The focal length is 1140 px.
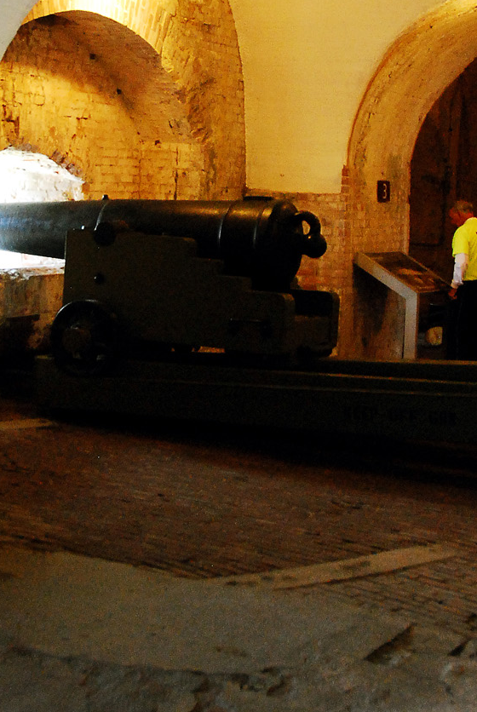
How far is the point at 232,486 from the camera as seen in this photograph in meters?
6.57

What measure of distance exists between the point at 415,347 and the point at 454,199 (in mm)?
6525

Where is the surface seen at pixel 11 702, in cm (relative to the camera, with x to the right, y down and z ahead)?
(-71, 107, 372)

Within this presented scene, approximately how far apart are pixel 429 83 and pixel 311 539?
7.64 meters

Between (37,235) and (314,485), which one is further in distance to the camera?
(37,235)

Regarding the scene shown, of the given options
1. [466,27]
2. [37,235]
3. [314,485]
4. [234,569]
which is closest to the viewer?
[234,569]

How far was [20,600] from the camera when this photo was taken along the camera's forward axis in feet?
14.9

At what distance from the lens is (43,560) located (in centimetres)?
501

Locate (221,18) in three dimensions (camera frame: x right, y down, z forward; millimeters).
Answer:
(-156, -3165, 10417)

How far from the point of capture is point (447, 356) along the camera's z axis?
12.5 metres

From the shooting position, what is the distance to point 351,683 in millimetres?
3965

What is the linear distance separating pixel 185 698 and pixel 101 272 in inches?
173

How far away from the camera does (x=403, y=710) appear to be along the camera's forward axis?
381 centimetres

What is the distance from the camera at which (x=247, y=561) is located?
17.0 ft

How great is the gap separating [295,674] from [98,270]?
4.29 m

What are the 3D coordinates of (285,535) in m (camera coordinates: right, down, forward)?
(0.22, 0.84, 5.65)

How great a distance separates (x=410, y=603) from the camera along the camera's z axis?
4.76 metres

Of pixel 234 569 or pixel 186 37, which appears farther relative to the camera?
pixel 186 37

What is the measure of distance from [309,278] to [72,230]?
3819mm

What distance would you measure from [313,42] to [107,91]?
1977 millimetres

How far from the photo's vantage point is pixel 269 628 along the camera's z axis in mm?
4368

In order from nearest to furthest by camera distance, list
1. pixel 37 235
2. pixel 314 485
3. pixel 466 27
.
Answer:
pixel 314 485 < pixel 37 235 < pixel 466 27
